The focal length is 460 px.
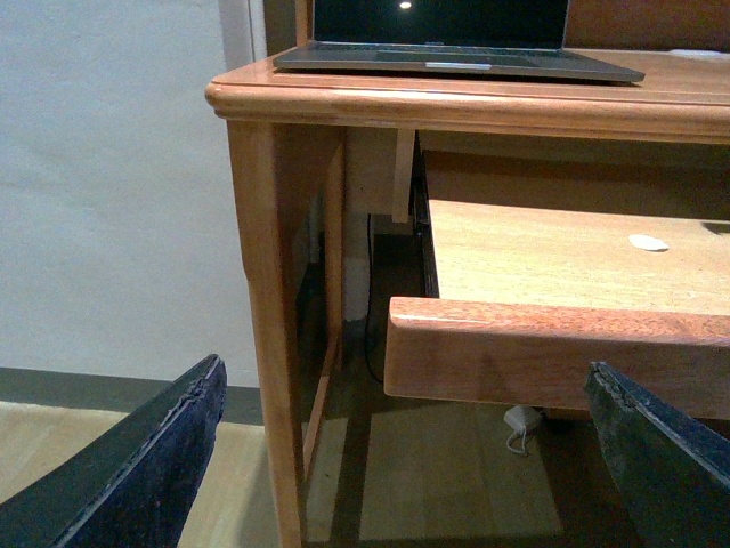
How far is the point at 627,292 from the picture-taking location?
254 millimetres

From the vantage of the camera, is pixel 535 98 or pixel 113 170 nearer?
pixel 535 98

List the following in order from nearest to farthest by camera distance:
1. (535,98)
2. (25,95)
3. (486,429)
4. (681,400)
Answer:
1. (681,400)
2. (535,98)
3. (25,95)
4. (486,429)

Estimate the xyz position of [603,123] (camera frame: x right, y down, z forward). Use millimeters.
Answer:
(167, -109, 315)

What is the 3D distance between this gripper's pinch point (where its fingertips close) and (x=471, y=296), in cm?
14.9

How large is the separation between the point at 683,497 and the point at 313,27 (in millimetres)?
593

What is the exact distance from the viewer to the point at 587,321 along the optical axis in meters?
0.199

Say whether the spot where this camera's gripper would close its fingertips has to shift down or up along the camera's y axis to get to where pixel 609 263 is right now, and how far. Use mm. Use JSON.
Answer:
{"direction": "up", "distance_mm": 32}

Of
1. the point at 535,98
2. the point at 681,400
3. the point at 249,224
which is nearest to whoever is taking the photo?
the point at 681,400

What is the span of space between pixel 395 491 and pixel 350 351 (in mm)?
393

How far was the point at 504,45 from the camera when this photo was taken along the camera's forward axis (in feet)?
1.758

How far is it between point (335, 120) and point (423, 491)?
0.740m

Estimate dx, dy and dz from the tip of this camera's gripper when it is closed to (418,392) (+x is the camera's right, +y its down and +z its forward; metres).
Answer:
(0.017, 0.032, 0.116)

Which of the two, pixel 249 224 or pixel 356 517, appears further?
pixel 356 517

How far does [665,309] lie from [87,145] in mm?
740

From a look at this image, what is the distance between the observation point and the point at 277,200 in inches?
15.31

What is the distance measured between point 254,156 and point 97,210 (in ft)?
1.605

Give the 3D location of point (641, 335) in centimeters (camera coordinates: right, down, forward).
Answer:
(11.8, 2.3, 19.3)

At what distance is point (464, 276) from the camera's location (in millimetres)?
260

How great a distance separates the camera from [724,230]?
1.086 ft

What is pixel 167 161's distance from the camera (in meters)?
0.669

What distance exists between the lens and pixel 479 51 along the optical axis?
0.470 m

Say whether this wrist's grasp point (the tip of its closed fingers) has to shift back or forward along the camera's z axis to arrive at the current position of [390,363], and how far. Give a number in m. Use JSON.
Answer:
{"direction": "forward", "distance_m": 0.109}

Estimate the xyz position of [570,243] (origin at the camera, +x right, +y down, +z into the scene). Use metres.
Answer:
(0.138, -0.025, 0.304)

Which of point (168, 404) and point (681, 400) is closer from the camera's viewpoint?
point (168, 404)

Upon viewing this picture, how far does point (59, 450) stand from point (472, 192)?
952 millimetres

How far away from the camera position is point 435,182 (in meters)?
0.389
